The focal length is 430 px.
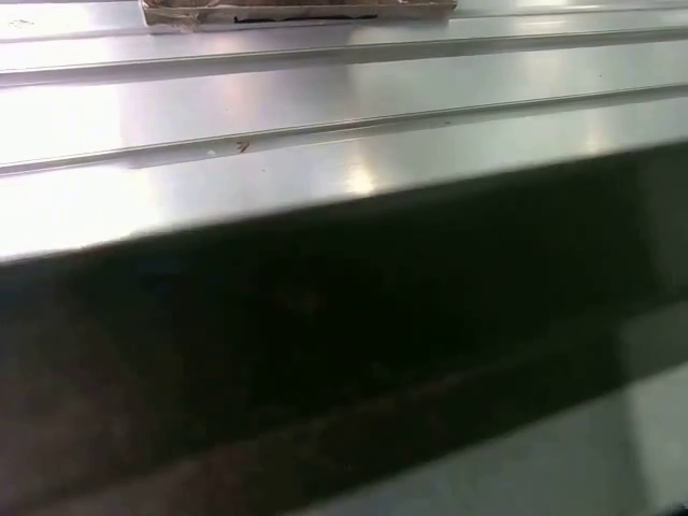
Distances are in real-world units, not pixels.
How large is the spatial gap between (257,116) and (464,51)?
12.8cm

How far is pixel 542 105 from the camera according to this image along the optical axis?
0.826ft

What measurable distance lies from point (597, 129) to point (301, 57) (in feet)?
0.600

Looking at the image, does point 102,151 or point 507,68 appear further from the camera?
point 507,68

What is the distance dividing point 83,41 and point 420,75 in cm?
16.6

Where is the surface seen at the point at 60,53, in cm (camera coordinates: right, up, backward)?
(-12.5, 9.3, -18.6)

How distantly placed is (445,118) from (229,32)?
12.0cm

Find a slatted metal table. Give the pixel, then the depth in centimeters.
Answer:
(323, 97), 21.7 centimeters

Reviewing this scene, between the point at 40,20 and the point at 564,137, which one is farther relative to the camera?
the point at 564,137

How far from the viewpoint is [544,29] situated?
26.0 cm

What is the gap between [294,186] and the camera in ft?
0.668

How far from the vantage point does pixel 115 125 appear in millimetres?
188

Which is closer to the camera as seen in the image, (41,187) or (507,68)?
(41,187)

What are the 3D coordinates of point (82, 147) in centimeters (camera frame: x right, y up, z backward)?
(-11.3, 5.1, -18.3)

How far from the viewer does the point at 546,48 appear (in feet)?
0.850

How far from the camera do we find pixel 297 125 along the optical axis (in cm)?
21.1

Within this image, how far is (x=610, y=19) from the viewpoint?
0.275 metres

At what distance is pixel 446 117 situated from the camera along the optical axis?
235 millimetres
